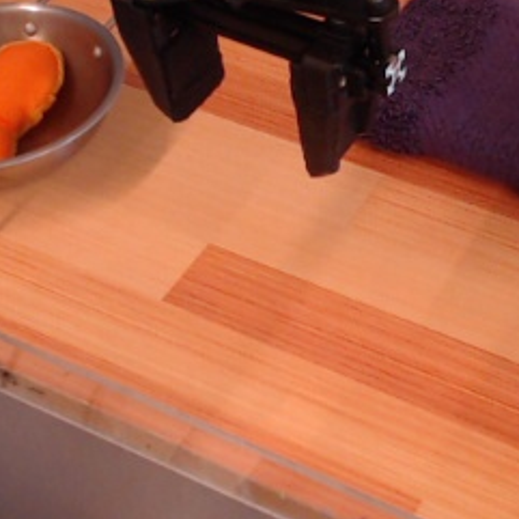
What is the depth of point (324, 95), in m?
0.360
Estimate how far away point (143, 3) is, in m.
0.378
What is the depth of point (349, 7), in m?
0.343
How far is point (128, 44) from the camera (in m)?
0.393
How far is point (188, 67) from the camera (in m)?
0.409
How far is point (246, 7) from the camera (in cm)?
37.4
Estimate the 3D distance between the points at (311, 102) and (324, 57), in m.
0.017
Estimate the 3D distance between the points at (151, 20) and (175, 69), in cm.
2.3
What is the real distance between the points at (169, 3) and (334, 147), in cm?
6.6
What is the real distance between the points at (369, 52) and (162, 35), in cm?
7.1
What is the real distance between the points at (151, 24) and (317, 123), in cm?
5.9
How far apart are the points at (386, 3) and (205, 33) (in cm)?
8.8
